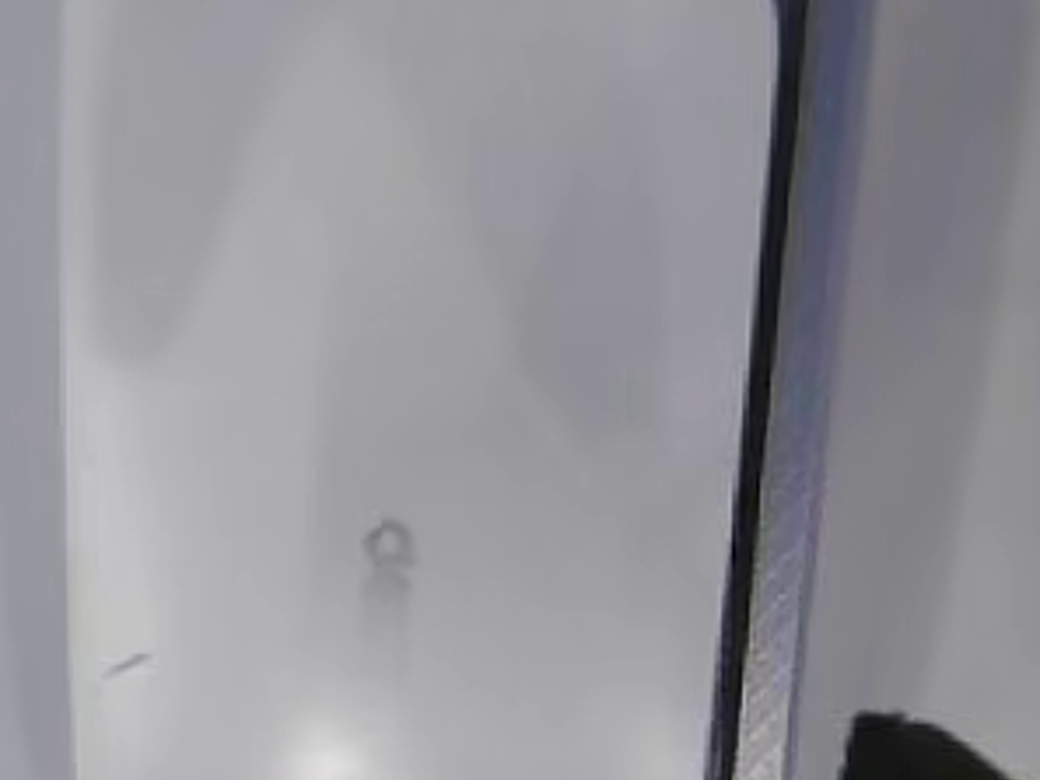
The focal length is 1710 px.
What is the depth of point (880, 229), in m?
0.19
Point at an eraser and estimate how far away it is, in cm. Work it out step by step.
Pixel: (404, 484)
Edge pixels: (68, 480), (729, 510)
Size in the image = sqrt((729 - 68)^2 + (510 - 480)^2) = 662 px
Real size: about 6.4 cm
Distance = focal length * real size / size in the image = 1710 * 6.4 / 662 = 16.5 cm
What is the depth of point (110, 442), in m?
0.17
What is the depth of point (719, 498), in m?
0.16
